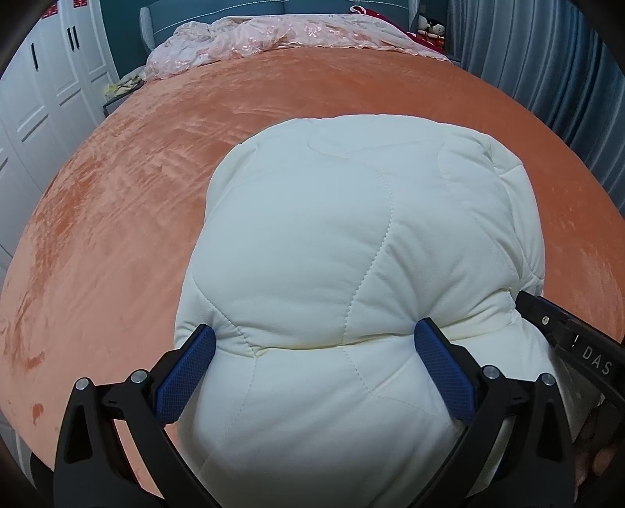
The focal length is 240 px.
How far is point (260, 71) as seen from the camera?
55.4cm

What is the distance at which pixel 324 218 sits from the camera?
10.1 centimetres

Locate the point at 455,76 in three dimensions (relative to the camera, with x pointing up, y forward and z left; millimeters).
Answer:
(712, 620, -569)

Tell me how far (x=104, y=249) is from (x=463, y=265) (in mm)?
326

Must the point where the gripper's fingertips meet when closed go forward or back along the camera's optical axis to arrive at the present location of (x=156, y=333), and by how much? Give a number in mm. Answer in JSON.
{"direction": "forward", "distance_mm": 30}

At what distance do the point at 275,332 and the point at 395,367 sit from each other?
0.05m

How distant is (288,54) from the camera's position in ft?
2.34

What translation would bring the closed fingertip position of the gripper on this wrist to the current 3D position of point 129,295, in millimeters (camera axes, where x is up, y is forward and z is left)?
(0, 46, 166)

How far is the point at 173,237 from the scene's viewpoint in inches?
8.45

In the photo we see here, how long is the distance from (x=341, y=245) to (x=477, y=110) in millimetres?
635

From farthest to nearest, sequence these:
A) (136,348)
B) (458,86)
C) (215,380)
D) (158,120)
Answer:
1. (458,86)
2. (158,120)
3. (136,348)
4. (215,380)

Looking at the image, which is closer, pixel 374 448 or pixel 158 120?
pixel 374 448

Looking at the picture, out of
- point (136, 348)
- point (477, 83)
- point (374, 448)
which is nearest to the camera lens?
point (374, 448)

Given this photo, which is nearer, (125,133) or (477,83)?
(125,133)

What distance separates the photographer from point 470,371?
0.06 metres

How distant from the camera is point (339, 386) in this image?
85mm

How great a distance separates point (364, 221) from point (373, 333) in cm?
4.7

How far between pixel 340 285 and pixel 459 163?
10.3 cm

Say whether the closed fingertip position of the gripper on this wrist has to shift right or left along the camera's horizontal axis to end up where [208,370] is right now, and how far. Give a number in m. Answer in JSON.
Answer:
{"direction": "left", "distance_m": 0.047}

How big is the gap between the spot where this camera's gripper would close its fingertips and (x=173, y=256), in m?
0.15

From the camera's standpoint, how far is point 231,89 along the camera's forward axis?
1.532 ft

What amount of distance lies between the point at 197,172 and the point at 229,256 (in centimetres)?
22.5

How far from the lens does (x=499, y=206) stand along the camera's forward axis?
0.349ft

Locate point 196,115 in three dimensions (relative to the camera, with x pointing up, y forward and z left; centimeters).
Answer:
(28.4, 38.4, 22.7)

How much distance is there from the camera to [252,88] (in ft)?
1.47

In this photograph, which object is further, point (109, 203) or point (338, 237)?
point (109, 203)

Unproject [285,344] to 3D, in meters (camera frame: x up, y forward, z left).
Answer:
(-0.036, 0.097, 0.010)
